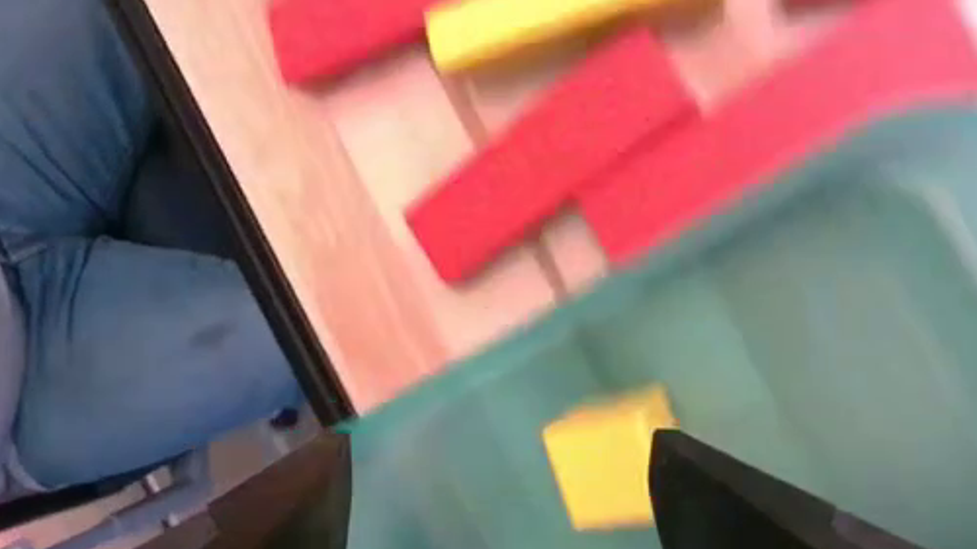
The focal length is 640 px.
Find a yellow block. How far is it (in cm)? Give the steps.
Position in the image: (610, 456)
Edges: (601, 404), (637, 528)
Apparent span = √((637 - 601)² + (528 - 404)²) = 129 px
True span ≈ 3.9 cm
Distance from the camera = focal length × true span / apparent span = 640 × 3.9 / 129 = 19.3 cm
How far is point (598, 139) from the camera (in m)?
0.176
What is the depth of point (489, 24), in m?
0.175
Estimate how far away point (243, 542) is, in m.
0.067
